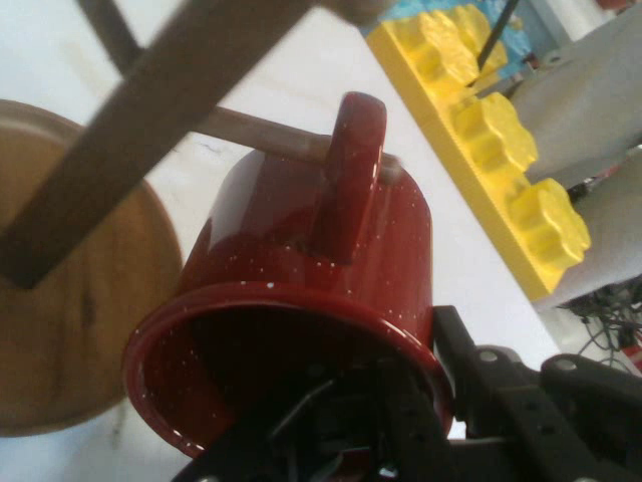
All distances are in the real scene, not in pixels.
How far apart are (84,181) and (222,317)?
0.064 m

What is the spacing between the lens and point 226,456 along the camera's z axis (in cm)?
11.2

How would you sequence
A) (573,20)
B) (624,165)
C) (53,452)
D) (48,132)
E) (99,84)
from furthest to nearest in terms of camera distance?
(573,20)
(624,165)
(99,84)
(48,132)
(53,452)

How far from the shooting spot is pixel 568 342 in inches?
78.60

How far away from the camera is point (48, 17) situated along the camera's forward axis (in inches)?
13.29

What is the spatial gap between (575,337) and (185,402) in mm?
2079

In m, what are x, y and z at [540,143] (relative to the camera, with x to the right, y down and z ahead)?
(0.339, -0.151, 0.949)

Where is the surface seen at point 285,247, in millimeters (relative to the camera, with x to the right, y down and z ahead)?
(-9, 2, 148)

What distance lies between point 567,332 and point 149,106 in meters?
2.072

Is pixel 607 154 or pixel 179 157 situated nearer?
pixel 179 157

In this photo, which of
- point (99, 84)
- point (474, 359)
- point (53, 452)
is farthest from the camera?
point (99, 84)

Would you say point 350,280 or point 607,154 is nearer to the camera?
point 350,280

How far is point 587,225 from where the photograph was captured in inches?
37.37

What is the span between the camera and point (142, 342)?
0.151 metres

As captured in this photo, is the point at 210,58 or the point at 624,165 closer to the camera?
the point at 210,58

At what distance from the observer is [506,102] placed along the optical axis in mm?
924

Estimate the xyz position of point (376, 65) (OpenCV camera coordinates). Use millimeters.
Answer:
(52, -166, 579)

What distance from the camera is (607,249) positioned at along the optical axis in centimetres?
93.7

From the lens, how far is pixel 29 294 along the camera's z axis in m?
0.255

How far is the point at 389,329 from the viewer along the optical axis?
0.139m

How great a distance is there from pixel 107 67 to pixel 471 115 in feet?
2.046

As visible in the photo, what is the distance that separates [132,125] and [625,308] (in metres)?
2.351

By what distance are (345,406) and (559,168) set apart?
0.920 meters
